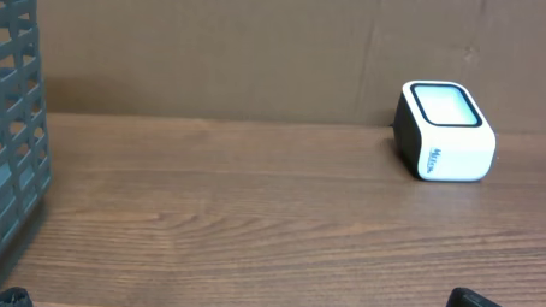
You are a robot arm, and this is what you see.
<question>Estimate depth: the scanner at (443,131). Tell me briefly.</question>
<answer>About 0.481 m.</answer>
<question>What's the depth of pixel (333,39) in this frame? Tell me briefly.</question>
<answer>Estimated at 0.586 m.</answer>
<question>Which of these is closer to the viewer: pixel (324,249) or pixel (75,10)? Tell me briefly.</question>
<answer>Pixel (324,249), it seems.</answer>
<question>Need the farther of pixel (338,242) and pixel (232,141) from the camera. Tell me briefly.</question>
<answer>The farther one is pixel (232,141).</answer>
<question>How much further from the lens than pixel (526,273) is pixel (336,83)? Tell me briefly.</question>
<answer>About 0.250 m.</answer>
